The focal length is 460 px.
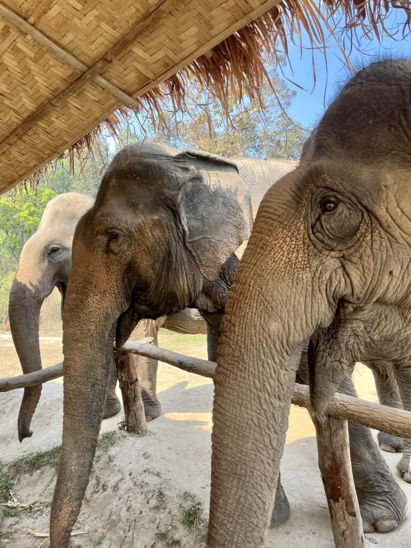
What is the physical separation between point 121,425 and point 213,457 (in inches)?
124

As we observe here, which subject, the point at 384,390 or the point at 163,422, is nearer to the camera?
the point at 384,390

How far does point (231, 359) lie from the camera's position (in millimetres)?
1095

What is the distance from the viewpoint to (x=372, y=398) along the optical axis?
5.38m

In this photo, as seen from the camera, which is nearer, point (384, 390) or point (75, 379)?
point (75, 379)

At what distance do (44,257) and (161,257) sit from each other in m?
2.29

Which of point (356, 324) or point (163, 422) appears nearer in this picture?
point (356, 324)

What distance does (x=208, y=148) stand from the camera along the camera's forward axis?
6.79m

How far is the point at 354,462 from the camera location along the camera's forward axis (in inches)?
98.3

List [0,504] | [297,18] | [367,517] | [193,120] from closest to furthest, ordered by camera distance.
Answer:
[297,18] < [193,120] < [367,517] < [0,504]

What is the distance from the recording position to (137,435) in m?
3.81

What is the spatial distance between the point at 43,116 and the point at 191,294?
3.51ft

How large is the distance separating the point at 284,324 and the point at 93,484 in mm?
2692

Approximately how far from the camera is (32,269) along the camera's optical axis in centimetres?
407

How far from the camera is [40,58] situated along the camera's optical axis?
1.63 meters

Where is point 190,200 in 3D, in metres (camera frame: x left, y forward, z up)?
(0.07, 2.31, 0.37)

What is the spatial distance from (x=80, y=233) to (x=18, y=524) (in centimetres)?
208

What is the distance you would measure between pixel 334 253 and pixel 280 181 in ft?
0.83

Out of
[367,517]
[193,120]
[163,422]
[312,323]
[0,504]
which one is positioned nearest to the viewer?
[312,323]

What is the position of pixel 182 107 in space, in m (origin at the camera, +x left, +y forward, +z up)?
(0.11, 2.10, 0.77)

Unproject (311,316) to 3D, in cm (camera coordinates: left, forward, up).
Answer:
(-26, 111, -10)

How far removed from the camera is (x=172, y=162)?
2.34 metres

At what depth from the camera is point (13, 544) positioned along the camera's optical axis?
9.12 feet
